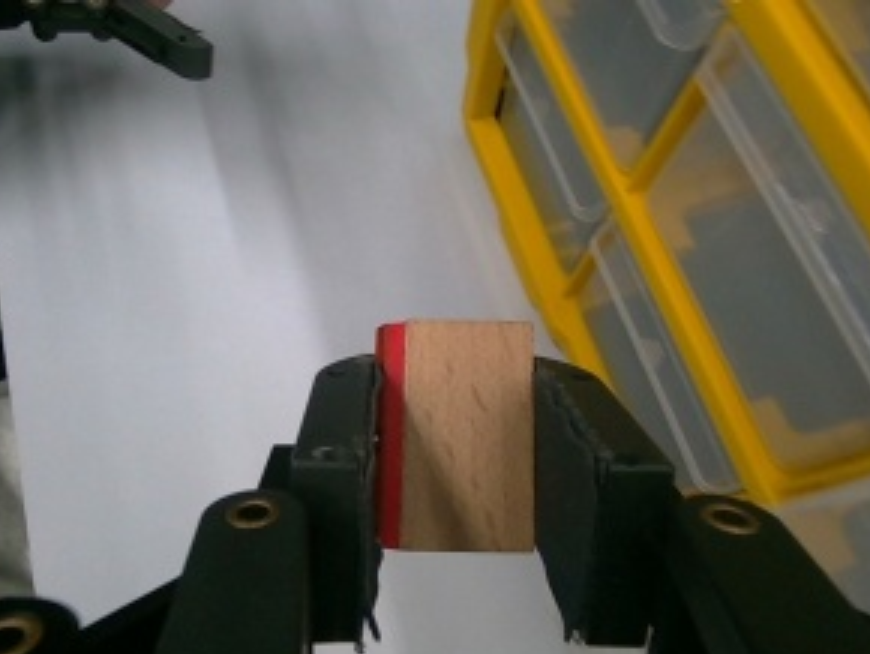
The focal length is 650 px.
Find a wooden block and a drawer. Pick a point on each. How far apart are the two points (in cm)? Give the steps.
Wooden block: pixel (454, 406), depth ≈ 8.3 cm
Drawer: pixel (847, 382), depth ≈ 17.9 cm
Offset in the image plane ≈ 11.9 cm
Depth offset = 17.9 - 8.3 = 9.6 cm
Distance = √(offset in the image plane² + depth offset²) = √(11.9² + 9.6²) = 15.3 cm
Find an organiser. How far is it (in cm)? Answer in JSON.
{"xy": [646, 352], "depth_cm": 25.9}
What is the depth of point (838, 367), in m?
0.181
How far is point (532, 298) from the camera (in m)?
0.363
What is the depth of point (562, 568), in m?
0.075
